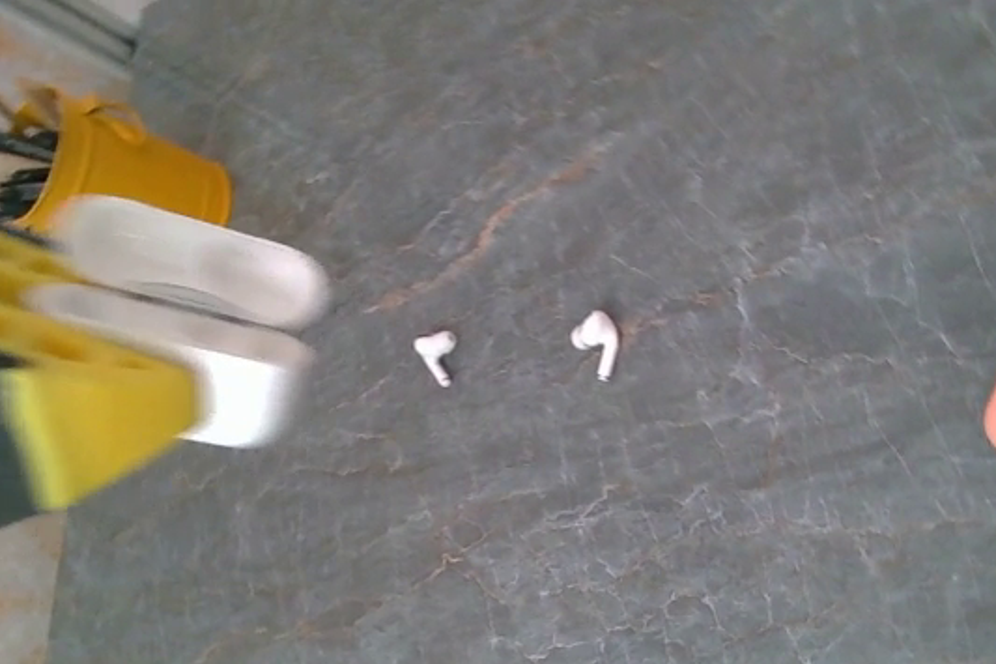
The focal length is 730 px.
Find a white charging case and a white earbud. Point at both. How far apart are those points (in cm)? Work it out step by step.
White charging case: pixel (129, 245), depth ≈ 17.9 cm
White earbud: pixel (595, 333), depth ≈ 35.2 cm
Offset in the image plane ≈ 11.8 cm
Depth offset = 35.2 - 17.9 = 17.3 cm
Distance = sqrt(offset in the image plane^2 + depth offset^2) = sqrt(11.8^2 + 17.3^2) = 20.9 cm
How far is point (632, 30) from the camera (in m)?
0.38
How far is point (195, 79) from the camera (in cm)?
60.7
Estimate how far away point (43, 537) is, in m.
0.68
